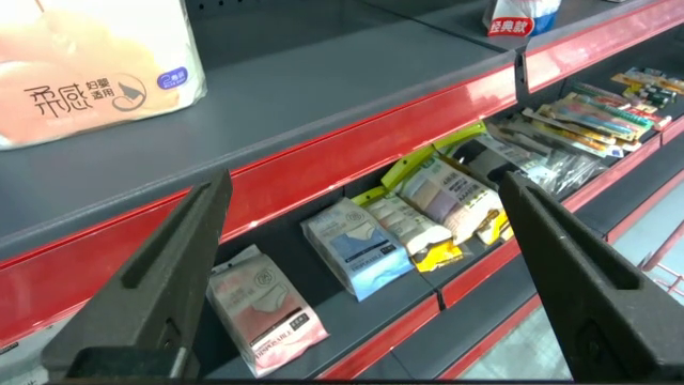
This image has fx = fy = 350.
what is distance of the point at (115, 282) to the camera
I need it in millimetres.
Answer:
80 millimetres
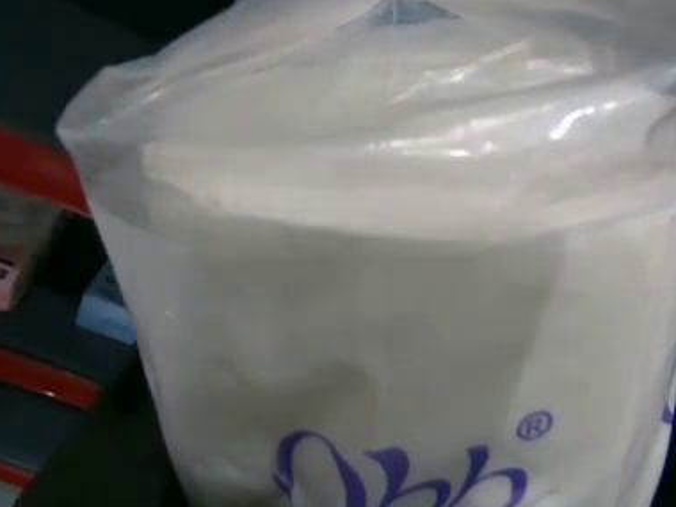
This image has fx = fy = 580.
what is distance of the point at (191, 367) to the camera
I need it in millimetres.
Answer:
71 millimetres
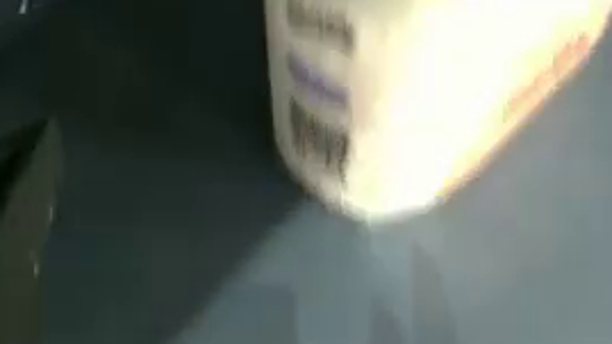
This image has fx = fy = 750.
what is distance of the point at (205, 87) to the camera
I need it in millimetres.
Answer:
319 millimetres
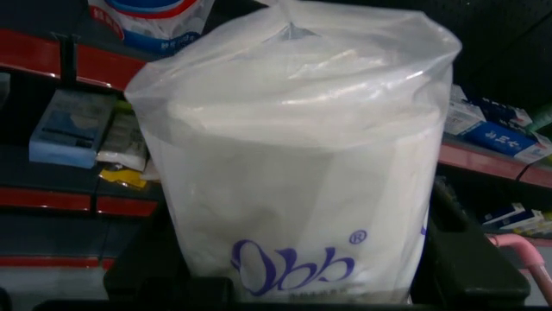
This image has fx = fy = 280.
what is distance of the point at (75, 94) to the camera
I need it in millimetres.
Answer:
663 millimetres
